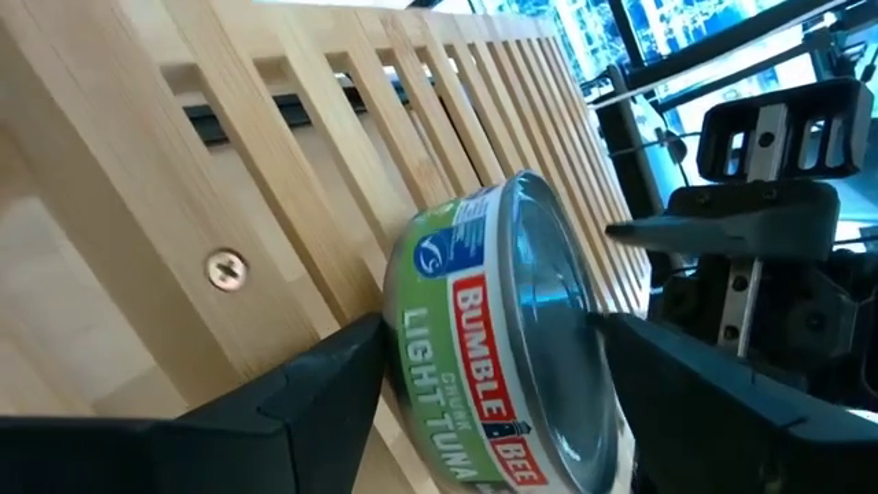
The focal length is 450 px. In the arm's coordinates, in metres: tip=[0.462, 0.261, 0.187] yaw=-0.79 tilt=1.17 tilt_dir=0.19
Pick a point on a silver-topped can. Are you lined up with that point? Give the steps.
Silver-topped can: pixel (501, 375)
Going straight down, the gripper lands at: (484, 329)
Gap right in the picture ≈ -0.013 m (measured parallel to the ground, though from here the point appears right of the landing spot)
Gap up in the picture ≈ -0.016 m
Picture right, in the arm's axes = (cos(yaw), sin(yaw)) = (cos(-0.79), sin(-0.79)) = (0.704, -0.710)
Picture up, in the arm's axes = (-sin(yaw), cos(yaw)) = (0.710, 0.704)
Move = gap right × picture right + gap up × picture up = -0.013 × (0.704, -0.710) + (-0.016) × (0.710, 0.704) = (-0.021, -0.002) m
New position = tip + move = (0.462, 0.261) + (-0.021, -0.002) = (0.441, 0.259) m
Length of the move = √((-0.021)² + (-0.002)²) = 0.021 m
Lined up (within 0.02 m)? 0.021 ≥ 0.02, so no
